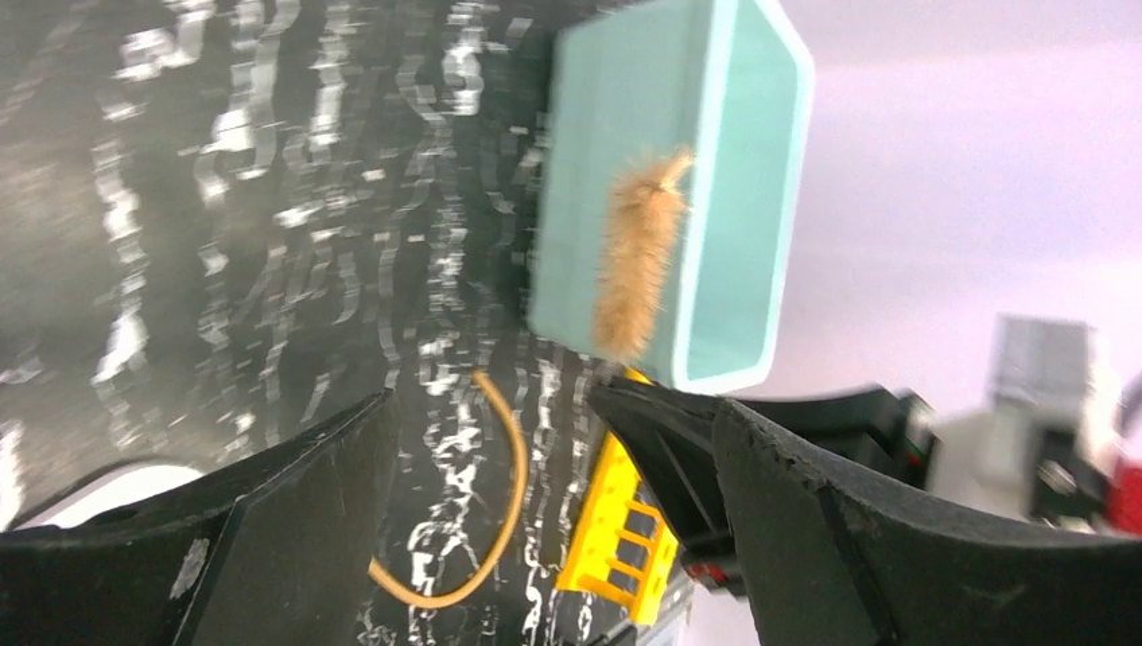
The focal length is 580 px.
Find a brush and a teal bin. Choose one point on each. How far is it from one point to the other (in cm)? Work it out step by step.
Brush: at (648, 202), depth ≈ 18.1 cm
Teal bin: at (683, 73), depth ≈ 37.1 cm
Difference across the image ≈ 13.5 cm
Depth difference = 37.1 - 18.1 = 19.0 cm
Distance = √(difference across the image² + depth difference²) = √(13.5² + 19.0²) = 23.3 cm
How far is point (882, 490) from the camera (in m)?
0.083
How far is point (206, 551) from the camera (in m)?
0.068
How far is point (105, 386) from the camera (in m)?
0.246
